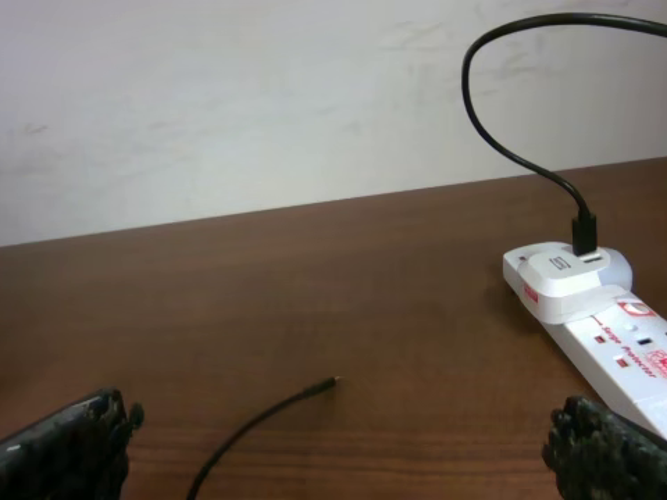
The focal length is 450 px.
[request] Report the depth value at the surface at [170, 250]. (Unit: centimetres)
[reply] Estimated at 60.9cm.
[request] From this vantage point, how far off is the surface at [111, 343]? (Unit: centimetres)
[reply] Approximately 44.6cm.
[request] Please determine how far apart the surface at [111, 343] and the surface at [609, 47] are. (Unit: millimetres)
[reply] Roughly 618mm.
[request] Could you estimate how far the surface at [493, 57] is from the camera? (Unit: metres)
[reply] 0.516m, roughly.
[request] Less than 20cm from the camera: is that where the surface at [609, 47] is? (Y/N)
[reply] N
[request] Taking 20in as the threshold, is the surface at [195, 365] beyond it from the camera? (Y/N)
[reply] N
